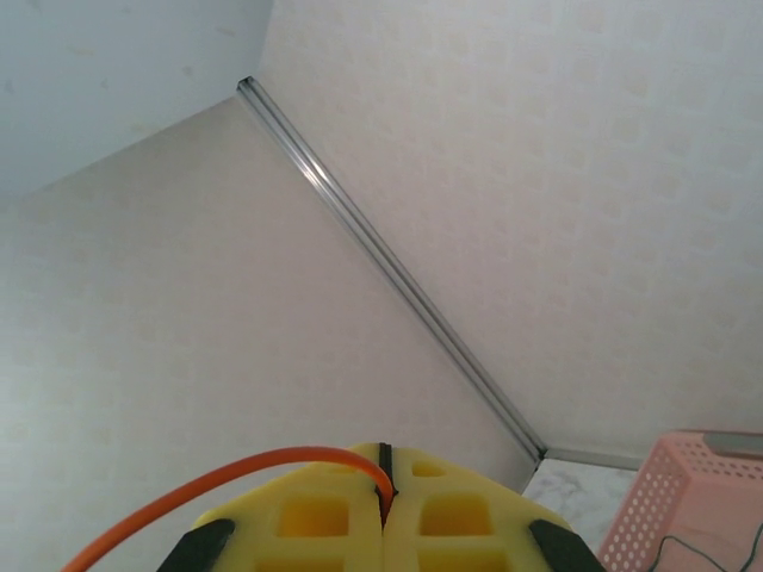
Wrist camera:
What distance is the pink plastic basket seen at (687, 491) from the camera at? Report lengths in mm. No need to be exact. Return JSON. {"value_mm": 673}
